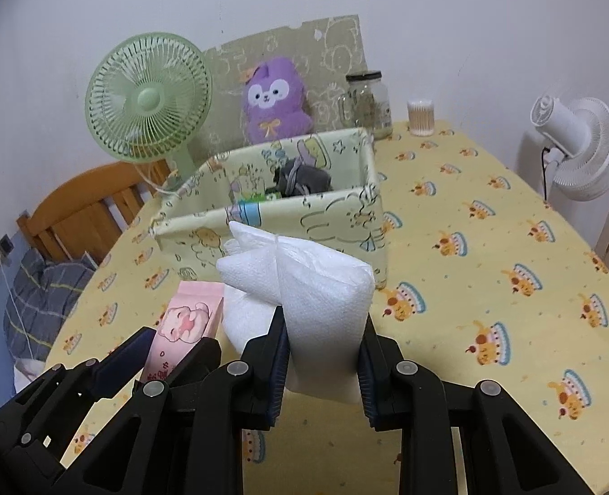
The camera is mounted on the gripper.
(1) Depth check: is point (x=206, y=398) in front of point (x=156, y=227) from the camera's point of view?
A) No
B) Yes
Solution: B)
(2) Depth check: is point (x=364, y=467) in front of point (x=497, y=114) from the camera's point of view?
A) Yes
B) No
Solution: A)
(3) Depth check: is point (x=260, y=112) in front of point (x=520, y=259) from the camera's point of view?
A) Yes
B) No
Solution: B)
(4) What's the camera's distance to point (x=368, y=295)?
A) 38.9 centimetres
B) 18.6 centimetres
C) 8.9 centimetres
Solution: C)
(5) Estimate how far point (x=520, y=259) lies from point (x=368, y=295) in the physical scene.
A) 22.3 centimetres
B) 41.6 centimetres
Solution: A)
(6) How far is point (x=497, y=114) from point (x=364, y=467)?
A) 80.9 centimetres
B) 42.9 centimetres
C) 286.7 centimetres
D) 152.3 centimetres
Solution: A)
